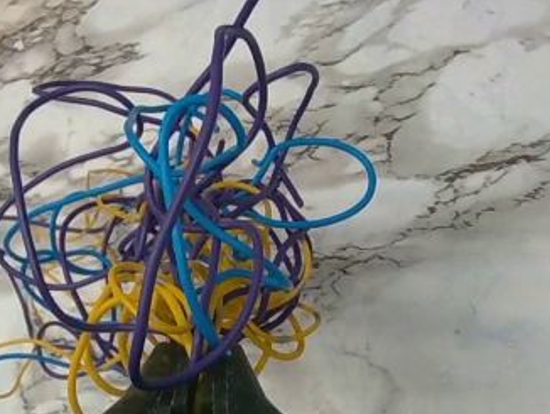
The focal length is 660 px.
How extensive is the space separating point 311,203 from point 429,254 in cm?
5.0

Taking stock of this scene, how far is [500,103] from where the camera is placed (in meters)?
0.241

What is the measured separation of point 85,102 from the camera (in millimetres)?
324

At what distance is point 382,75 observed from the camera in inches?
10.44

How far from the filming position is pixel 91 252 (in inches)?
10.68

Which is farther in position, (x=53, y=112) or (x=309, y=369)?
(x=53, y=112)

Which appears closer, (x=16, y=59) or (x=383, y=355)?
(x=383, y=355)

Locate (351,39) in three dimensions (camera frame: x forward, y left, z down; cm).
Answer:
(27.8, -3.1, -6.7)

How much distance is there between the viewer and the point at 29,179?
322mm

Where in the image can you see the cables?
(176, 237)

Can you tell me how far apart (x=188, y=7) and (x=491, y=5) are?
0.459 ft

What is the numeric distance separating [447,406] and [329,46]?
0.497 ft

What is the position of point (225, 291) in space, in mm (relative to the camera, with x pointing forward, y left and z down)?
(143, 11, 18)

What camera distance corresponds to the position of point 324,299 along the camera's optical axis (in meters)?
0.236

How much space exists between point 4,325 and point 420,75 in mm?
208

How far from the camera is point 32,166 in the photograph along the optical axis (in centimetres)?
32.4

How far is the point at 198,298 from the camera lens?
0.135 meters

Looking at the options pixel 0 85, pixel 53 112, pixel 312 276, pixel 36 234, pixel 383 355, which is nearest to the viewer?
pixel 383 355
